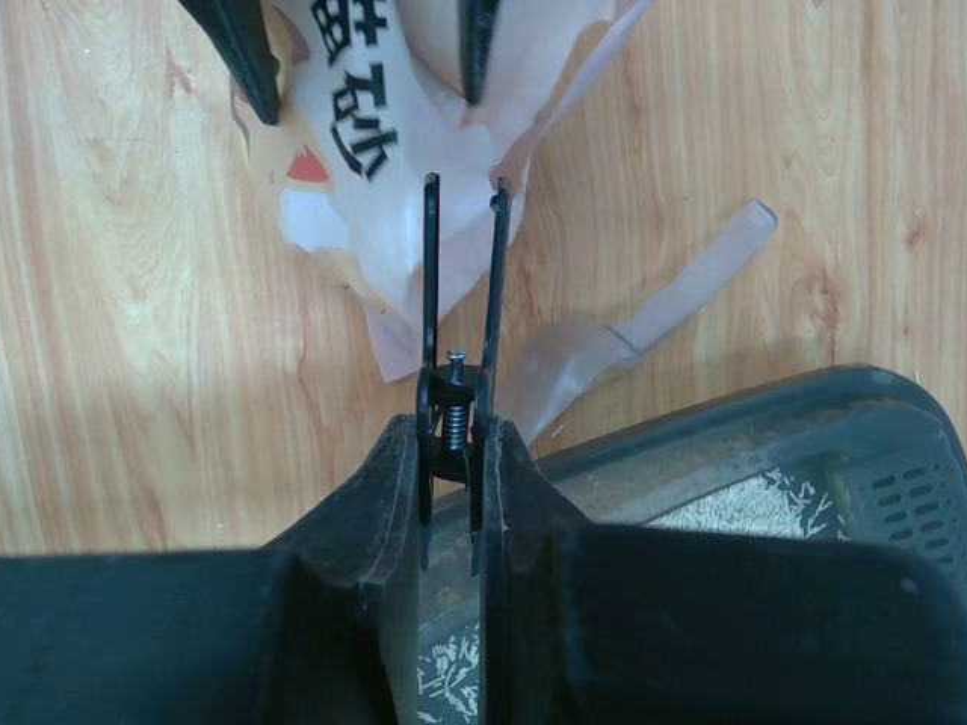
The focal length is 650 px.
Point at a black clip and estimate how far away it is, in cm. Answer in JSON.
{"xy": [455, 384], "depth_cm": 13.5}
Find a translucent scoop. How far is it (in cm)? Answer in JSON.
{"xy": [579, 354], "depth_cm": 31.8}
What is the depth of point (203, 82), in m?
0.326
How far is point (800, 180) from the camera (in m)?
0.372
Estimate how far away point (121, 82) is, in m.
0.321
